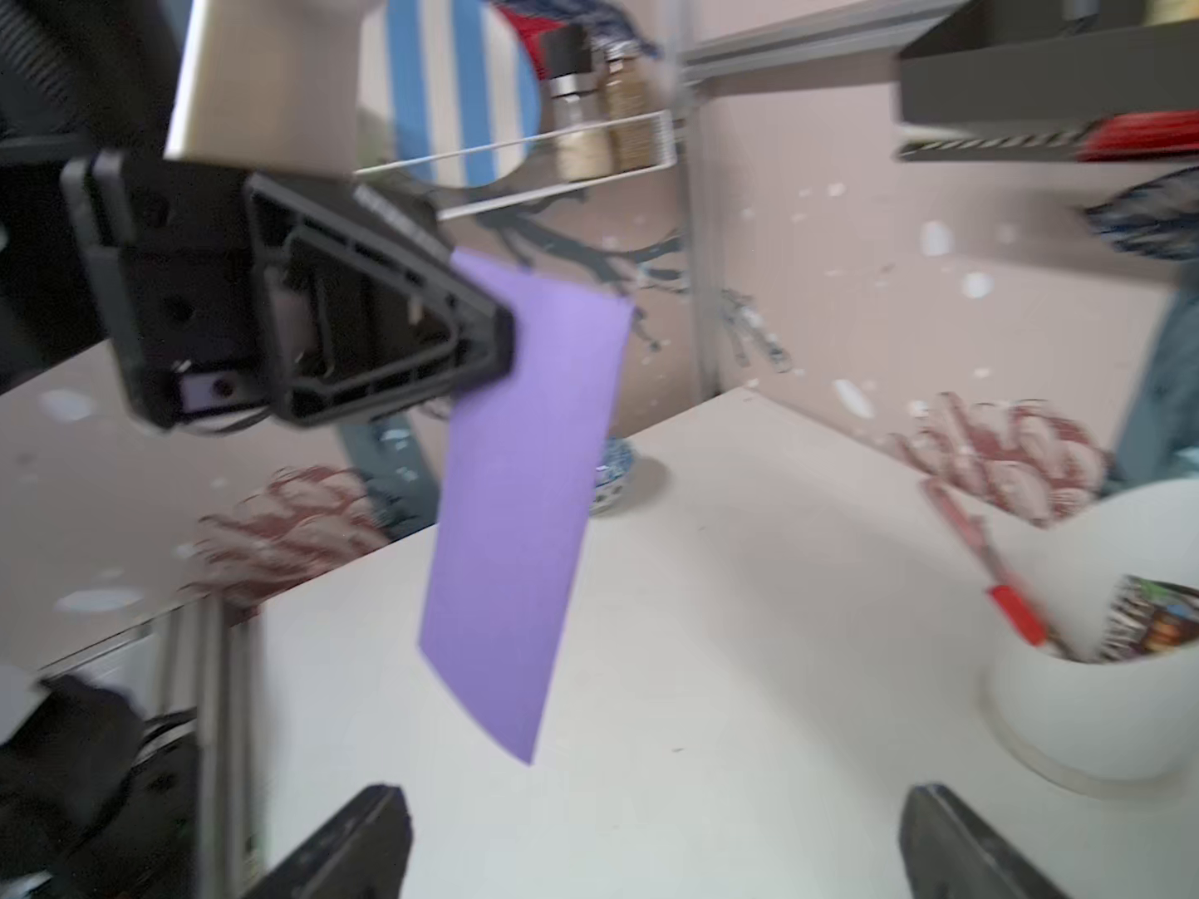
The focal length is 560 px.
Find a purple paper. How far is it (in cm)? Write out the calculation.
Location: (529, 427)
Endpoints: (456, 695), (545, 277)
Apparent size = √((545 − 456)² + (695 − 277)²) = 427 px
Real size ≈ 11.7 cm
Depth = focal length × real size / apparent size = 560 × 11.7 / 427 = 15.3 cm
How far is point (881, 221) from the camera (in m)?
0.611
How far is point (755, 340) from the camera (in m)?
0.845
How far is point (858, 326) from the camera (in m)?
0.688
